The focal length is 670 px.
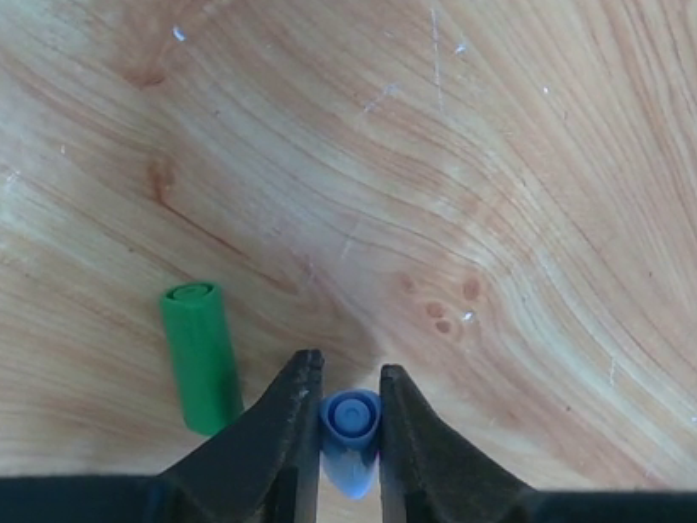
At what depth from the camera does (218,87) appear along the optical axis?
127 mm

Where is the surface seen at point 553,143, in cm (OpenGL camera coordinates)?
(4.9, 2.8, -16.1)

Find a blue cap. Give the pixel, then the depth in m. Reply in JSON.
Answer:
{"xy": [345, 418], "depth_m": 0.123}

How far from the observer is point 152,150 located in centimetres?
12.5

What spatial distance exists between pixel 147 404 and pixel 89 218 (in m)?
0.041

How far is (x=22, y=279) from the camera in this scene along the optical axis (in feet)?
0.399

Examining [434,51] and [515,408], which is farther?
[515,408]

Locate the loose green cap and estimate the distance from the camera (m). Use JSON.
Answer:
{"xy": [199, 355], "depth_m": 0.131}

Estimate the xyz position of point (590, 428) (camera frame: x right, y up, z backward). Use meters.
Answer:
(0.072, -0.050, -0.195)

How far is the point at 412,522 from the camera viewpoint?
65 mm

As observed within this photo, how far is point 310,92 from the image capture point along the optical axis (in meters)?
0.134

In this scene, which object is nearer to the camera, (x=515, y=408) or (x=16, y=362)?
(x=16, y=362)

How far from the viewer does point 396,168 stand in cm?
14.6

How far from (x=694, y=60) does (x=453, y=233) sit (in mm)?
81

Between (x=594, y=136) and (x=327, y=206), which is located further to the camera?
(x=594, y=136)

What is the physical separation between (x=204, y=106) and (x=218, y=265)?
0.032 metres

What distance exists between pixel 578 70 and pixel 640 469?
0.427 ft

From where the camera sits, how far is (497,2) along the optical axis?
0.145 meters

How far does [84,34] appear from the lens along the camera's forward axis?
0.116m
